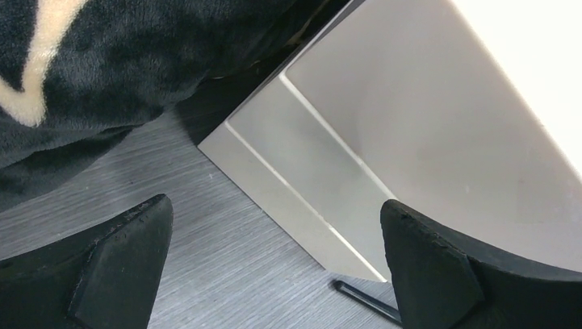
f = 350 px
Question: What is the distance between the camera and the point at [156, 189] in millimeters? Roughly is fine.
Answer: 274 mm.

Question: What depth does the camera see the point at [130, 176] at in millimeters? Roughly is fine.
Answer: 267 mm.

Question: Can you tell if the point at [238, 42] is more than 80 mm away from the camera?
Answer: Yep.

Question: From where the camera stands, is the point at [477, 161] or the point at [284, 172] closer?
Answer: The point at [477, 161].

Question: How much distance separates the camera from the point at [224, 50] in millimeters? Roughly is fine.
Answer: 193 mm.

